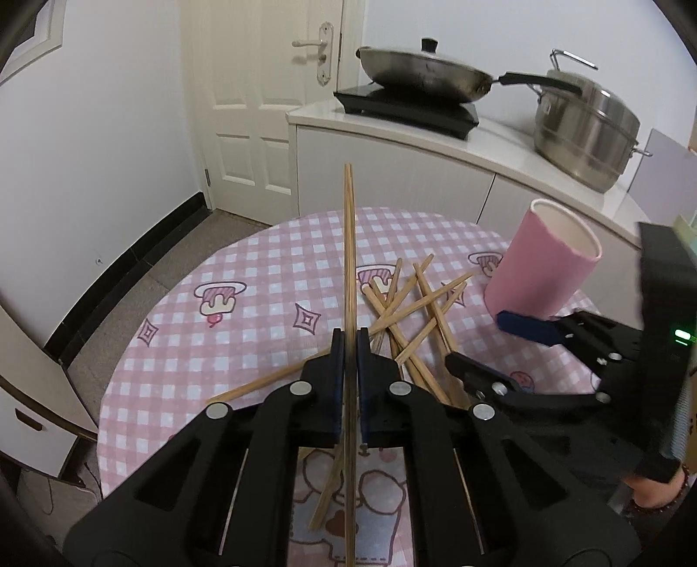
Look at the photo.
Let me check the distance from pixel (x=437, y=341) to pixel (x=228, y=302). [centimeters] It comes to 18.7 cm.
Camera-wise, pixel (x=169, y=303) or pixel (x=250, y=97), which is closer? It's pixel (x=169, y=303).
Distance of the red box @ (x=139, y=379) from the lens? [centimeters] I can't tell, because I don't see any red box.
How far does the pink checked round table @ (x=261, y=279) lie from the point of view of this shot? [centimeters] Roughly 24.9 cm from the viewpoint.
